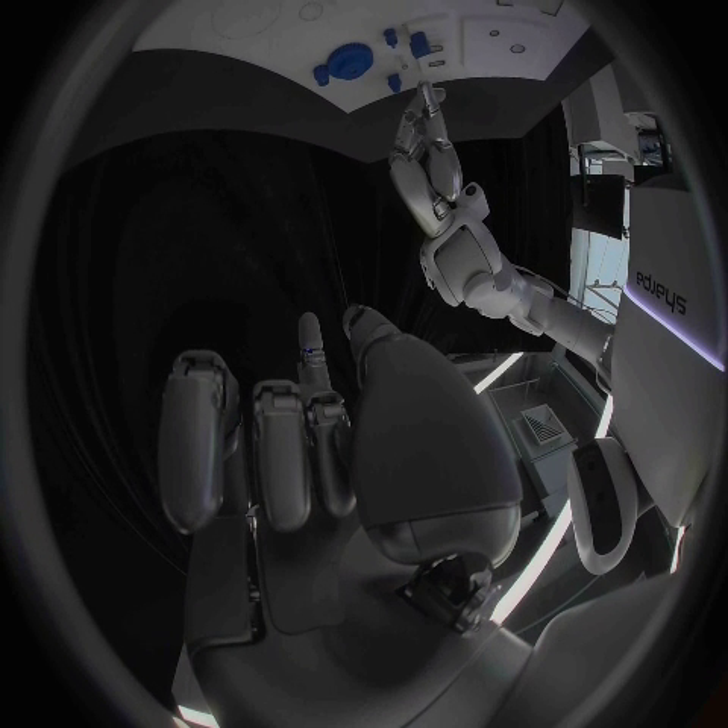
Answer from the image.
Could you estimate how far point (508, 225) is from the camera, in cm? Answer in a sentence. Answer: Point (508, 225) sits 84.6 cm from the camera.
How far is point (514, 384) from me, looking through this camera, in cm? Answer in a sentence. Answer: The camera sees point (514, 384) at a depth of 293.4 cm.
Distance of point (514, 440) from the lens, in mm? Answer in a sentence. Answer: The z-distance from the camera to point (514, 440) is 2114 mm.
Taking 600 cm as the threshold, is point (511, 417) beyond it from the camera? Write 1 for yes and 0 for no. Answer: 0
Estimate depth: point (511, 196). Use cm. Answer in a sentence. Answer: The range from the camera to point (511, 196) is 75.7 cm.
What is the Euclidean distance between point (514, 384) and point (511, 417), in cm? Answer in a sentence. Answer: Point (511, 417) lies at a distance from point (514, 384) of about 82.5 cm.
